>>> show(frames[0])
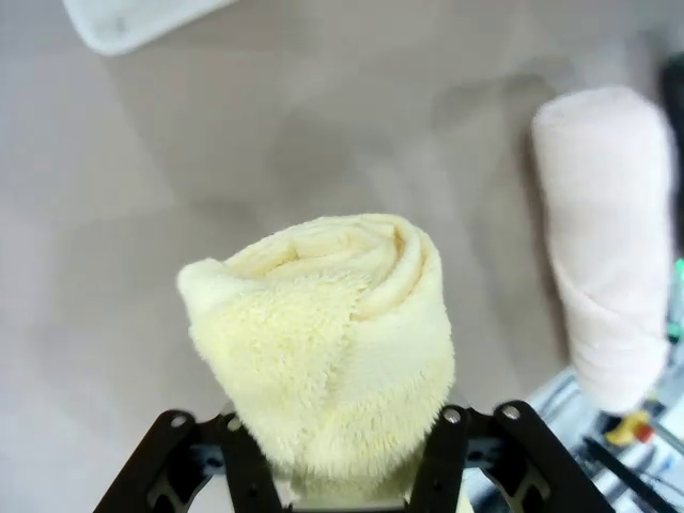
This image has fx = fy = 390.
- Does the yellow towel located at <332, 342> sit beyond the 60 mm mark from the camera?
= Yes.
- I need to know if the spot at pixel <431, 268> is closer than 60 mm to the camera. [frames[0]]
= No.
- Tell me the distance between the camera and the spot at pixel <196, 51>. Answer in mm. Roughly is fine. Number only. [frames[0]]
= 144
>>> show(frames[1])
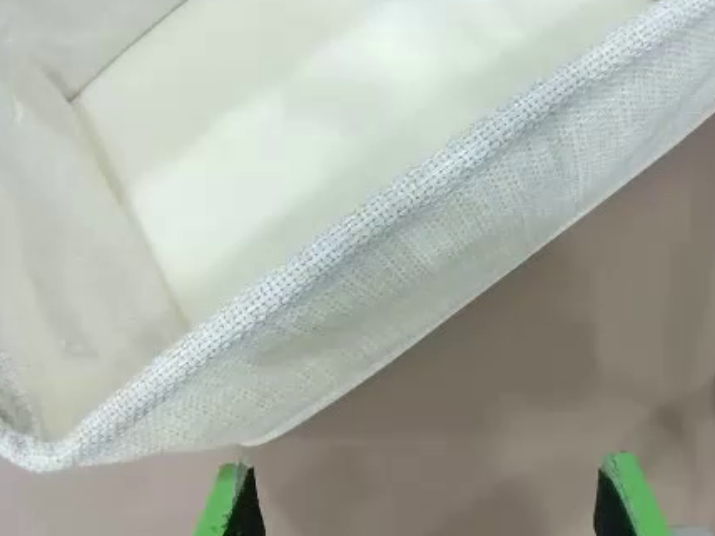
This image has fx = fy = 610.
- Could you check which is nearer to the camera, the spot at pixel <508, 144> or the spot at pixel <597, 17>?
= spot at pixel <508, 144>
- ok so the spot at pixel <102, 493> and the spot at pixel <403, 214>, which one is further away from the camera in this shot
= spot at pixel <102, 493>
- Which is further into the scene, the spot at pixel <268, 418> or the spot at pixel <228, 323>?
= spot at pixel <268, 418>
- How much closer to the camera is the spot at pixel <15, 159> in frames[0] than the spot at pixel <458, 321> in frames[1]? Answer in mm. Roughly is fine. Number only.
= 104
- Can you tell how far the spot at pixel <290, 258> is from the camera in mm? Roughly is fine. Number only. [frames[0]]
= 112
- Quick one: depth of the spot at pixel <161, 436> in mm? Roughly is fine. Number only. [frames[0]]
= 90
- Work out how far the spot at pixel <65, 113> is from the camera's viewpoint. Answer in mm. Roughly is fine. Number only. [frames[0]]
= 135
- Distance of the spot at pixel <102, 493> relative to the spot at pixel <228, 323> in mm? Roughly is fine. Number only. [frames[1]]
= 203
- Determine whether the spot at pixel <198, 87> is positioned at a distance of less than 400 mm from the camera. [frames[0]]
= Yes.
